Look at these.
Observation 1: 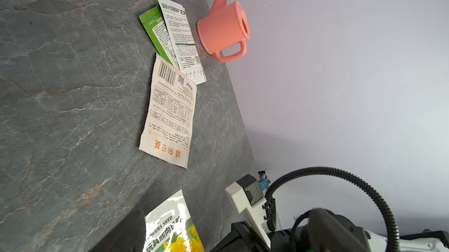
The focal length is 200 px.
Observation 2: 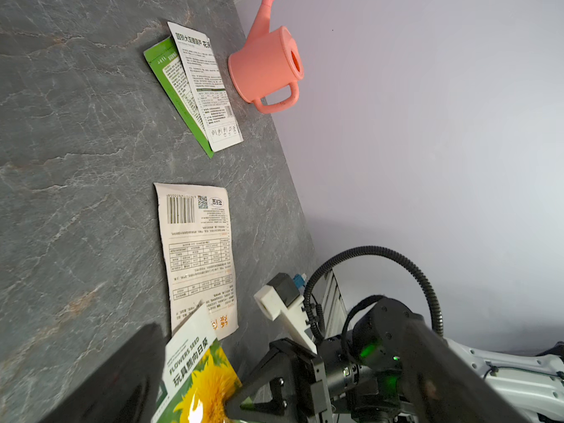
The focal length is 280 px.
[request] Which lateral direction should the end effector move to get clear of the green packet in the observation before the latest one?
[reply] right
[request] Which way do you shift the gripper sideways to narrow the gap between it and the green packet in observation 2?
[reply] left
